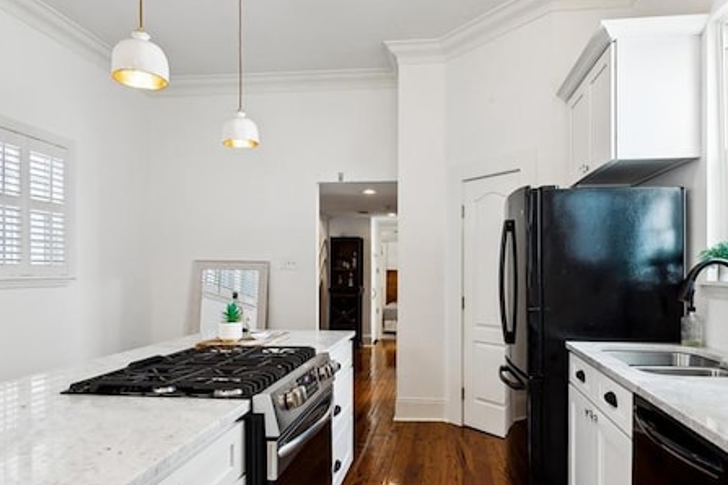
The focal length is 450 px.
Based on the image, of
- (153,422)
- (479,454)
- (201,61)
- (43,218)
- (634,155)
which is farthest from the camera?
(201,61)

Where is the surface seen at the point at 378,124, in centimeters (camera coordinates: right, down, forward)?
(16, -116, 456)

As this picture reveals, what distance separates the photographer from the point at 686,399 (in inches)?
46.5

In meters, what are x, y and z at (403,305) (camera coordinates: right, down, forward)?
(0.35, 0.56, 3.89)

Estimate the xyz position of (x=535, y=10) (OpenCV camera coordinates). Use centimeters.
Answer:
(125, -168, 330)

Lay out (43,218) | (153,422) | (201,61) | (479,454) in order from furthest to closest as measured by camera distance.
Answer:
(201,61) → (43,218) → (479,454) → (153,422)

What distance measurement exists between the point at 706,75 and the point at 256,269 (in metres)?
3.92

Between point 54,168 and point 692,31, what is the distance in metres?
4.35

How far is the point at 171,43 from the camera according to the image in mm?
4151

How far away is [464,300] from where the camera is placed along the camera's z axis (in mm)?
3684

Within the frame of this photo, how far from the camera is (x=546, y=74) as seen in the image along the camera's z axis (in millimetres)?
3228

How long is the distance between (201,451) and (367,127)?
152 inches

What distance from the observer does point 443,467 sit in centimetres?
285

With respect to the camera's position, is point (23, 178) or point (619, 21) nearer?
point (619, 21)

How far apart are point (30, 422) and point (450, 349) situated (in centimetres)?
306

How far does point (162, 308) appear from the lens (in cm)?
487

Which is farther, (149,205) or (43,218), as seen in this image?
(149,205)

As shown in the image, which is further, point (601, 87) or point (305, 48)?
point (305, 48)

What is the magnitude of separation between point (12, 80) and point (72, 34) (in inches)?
27.8

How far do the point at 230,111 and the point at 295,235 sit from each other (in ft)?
4.81

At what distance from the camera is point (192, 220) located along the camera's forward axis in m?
4.88

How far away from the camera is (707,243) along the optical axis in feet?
6.51

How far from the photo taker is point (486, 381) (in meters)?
3.46
